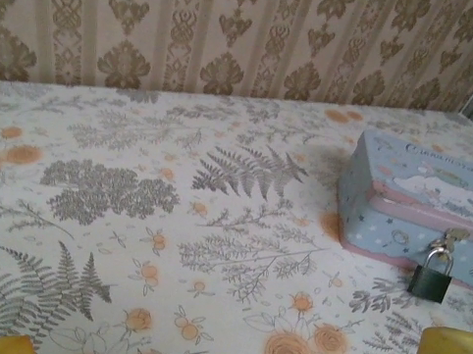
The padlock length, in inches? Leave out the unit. 2.0
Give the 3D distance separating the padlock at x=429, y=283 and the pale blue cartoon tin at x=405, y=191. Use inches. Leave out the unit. 3.5
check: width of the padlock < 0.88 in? No.
